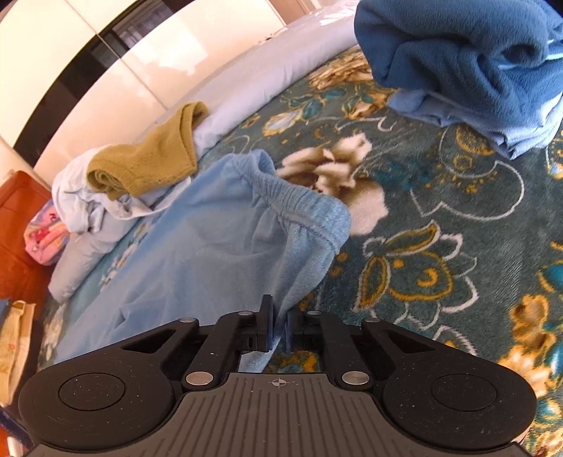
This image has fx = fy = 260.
Where along the depth axis is the spot at pixel <292, 355>, counting from the camera, in centimetres? No need to be exact. Leave out the unit. 16
How much distance separates the camera from the spot at pixel <229, 89>, in centimetres? No need to be exact. Leave out the unit. 51
the depth at the spot at pixel <136, 184>, in centimetres? No need to be exact. Leave out the unit. 41
What depth would a depth sensor at the camera report for the spot at pixel <404, 118>, in centimetres? No need to be exact. Leave out the unit. 22
Depth estimate for the spot at pixel <348, 56>, please. (in centimetres) No need to be exact. Leave out the unit. 42
the depth at the spot at pixel <350, 179>, in centimetres? No need to be exact. Leave out the unit. 22
